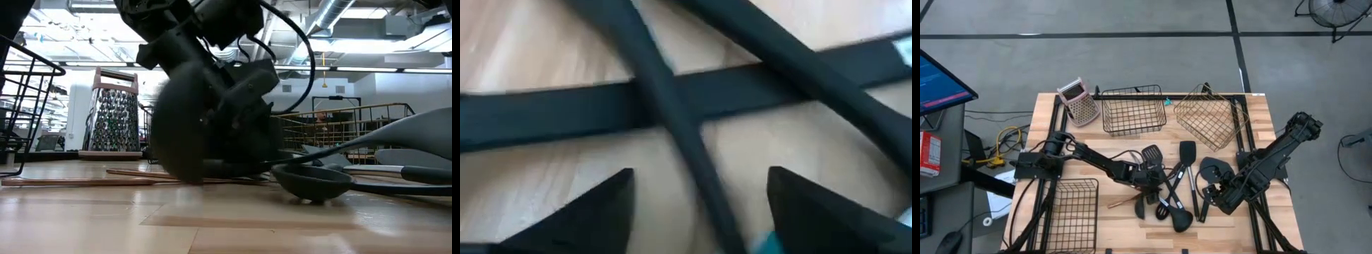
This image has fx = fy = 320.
The end effector reaches the thin black handle at column 687, row 145 with its fingertips after moving 0.006m left, 0.015m up and 0.001m back.
